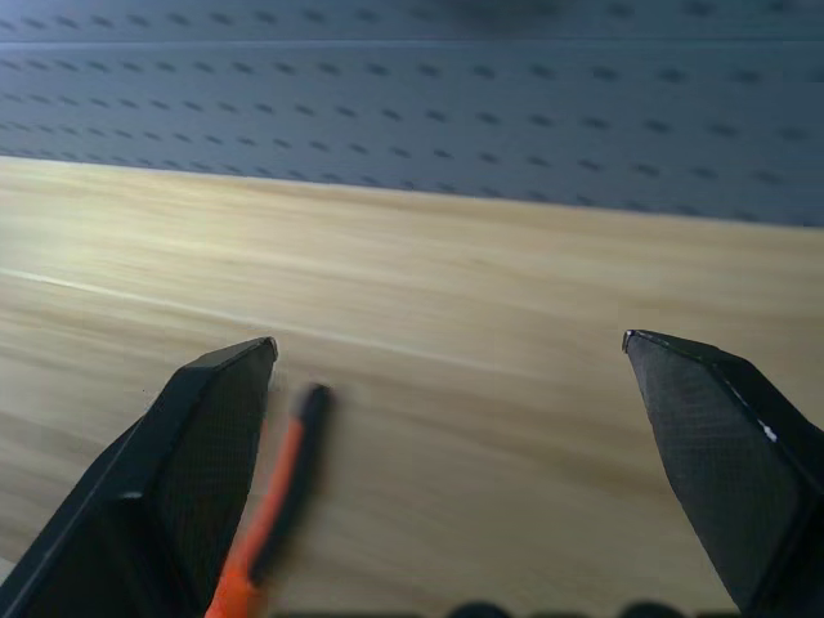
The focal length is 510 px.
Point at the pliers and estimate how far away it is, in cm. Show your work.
Location: (264, 514)
Edge pixels: (261, 499), (302, 517)
Span in the image = √((302 - 261)² + (517 - 499)²) = 45 px
Actual span ≈ 1.8 cm
Distance from the camera = focal length · actual span / span in the image = 510 · 1.8 / 45 = 20.4 cm
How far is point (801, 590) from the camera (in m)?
0.06
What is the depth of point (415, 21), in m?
0.20
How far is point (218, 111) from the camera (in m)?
0.28
